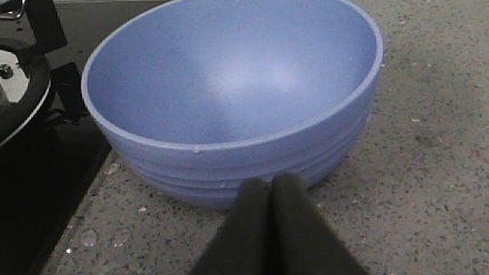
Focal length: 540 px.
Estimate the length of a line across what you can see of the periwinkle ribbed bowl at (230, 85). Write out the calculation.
Physical size ≈ 12.8 cm
Edge pixels: (101, 129), (382, 55)
Apparent size = sqrt((382 - 101)^2 + (129 - 55)^2) = 291 px
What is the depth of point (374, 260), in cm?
24.5
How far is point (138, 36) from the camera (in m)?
0.311
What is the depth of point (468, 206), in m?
0.263
